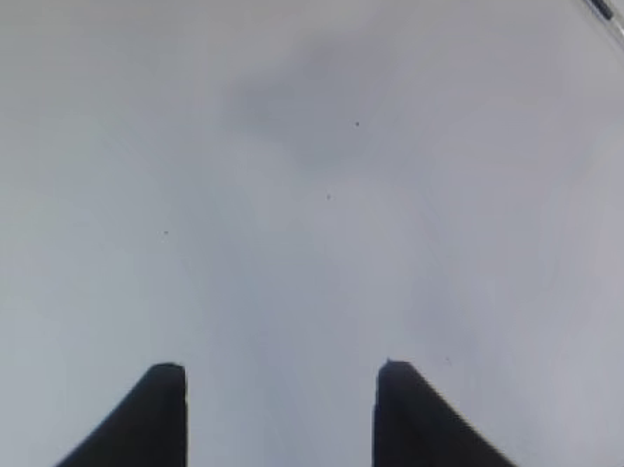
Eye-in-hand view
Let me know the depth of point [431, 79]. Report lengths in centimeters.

36.0 centimeters

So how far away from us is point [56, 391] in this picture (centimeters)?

30.7 centimeters

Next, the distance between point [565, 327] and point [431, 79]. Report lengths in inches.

5.7 inches

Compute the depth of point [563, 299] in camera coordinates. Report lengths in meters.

0.364 meters

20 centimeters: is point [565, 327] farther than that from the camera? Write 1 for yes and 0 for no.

1

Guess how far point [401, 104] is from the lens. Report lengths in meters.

0.355 meters

